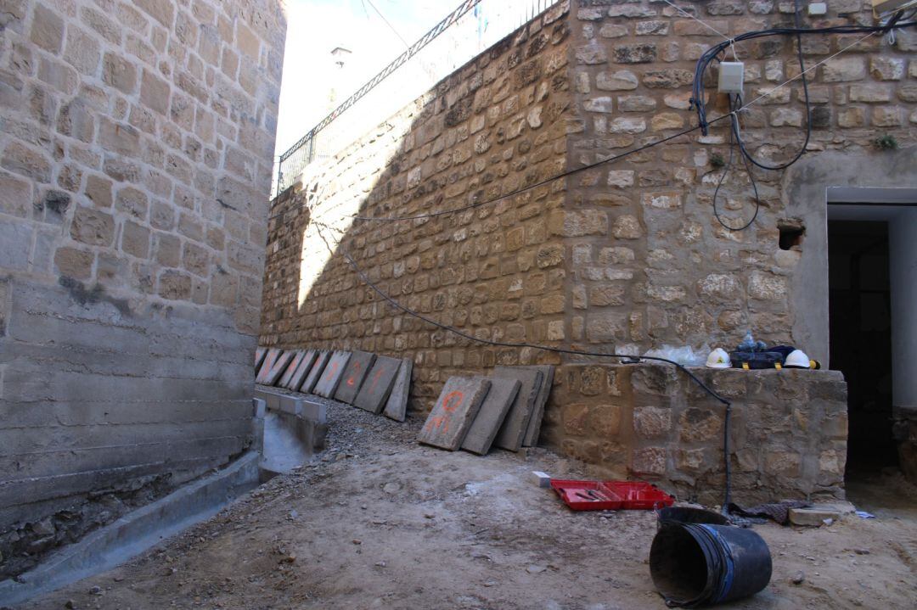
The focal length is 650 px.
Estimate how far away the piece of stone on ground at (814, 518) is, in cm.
381.1
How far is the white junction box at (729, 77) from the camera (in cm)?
472.3
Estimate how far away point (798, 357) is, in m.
4.297
